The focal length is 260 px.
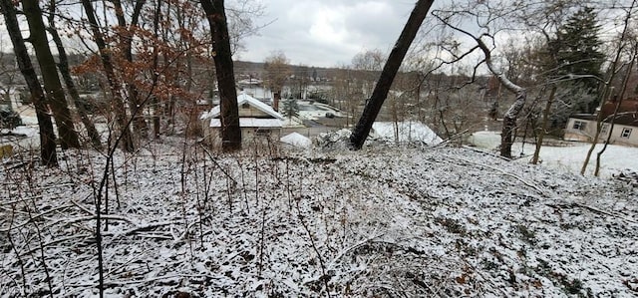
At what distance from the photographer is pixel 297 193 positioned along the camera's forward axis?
9.78 ft

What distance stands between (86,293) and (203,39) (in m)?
4.39

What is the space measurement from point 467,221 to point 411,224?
0.63m

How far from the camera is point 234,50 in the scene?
9.11 metres

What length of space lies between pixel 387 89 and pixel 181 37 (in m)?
4.11

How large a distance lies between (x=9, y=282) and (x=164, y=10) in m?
9.13

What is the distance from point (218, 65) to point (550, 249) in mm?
4847

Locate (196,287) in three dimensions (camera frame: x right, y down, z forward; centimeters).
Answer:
(-76, 86, 162)

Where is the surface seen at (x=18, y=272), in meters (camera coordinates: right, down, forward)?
(-1.89, 0.78, 1.64)

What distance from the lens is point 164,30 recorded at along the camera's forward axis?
793 cm

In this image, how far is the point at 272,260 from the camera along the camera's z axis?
1.93 metres

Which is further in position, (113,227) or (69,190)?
(69,190)

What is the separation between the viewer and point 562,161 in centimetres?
1146

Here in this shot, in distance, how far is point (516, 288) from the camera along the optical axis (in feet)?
5.87

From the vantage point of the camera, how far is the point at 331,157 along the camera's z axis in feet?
14.8

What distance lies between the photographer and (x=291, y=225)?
2365mm

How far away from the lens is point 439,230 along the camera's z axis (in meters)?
2.41

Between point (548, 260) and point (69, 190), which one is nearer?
point (548, 260)

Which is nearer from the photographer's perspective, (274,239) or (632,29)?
(274,239)

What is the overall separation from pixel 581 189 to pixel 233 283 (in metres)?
4.48

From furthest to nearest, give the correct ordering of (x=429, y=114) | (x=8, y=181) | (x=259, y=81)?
(x=259, y=81), (x=429, y=114), (x=8, y=181)

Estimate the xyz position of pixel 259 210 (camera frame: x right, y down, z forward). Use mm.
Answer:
(-582, 606, 2566)

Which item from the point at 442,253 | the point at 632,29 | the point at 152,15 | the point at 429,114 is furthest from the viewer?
the point at 429,114
